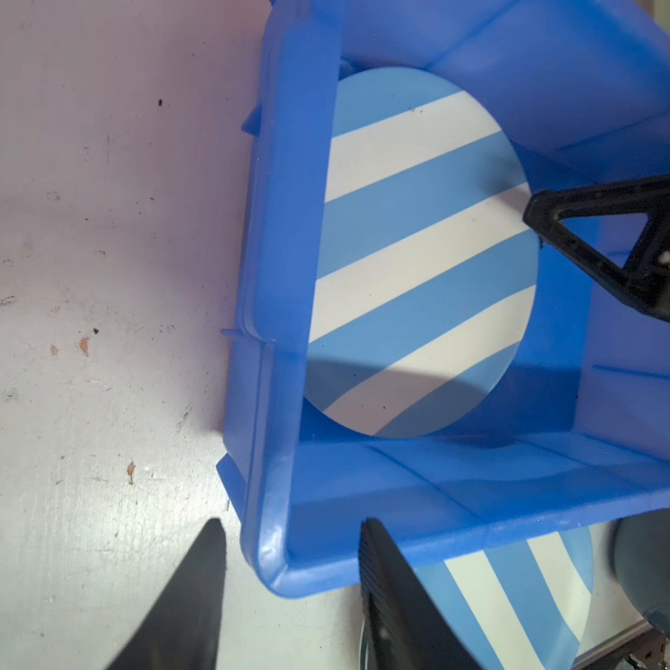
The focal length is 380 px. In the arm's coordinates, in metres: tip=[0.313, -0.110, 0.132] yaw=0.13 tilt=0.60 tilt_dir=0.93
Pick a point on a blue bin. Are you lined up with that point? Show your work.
Blue bin: at (649, 392)
Spot straight below the gripper: (255, 502)
Gap right in the image ≈ 0.352 m
Gap up in the image ≈ -0.008 m, after correcting for the viewing angle (in raw pixels, the point is above the landing spot)
Image right, in the arm's axes = (cos(yaw), sin(yaw)) = (cos(0.13), sin(0.13)) = (0.992, 0.130)
Image up, in the arm's axes = (-sin(yaw), cos(yaw)) = (-0.130, 0.992)
Move = gap right * image right + gap up * image up = 0.352 * (0.992, 0.130) + (-0.008) * (-0.130, 0.992) = (0.350, 0.038) m
Target = tip + move = (0.313, -0.110) + (0.350, 0.038) = (0.663, -0.072) m
Distance to move = sqrt(0.350^2 + 0.038^2) = 0.352 m
Lined up (within 0.02 m)? 0.352 >= 0.02, so no
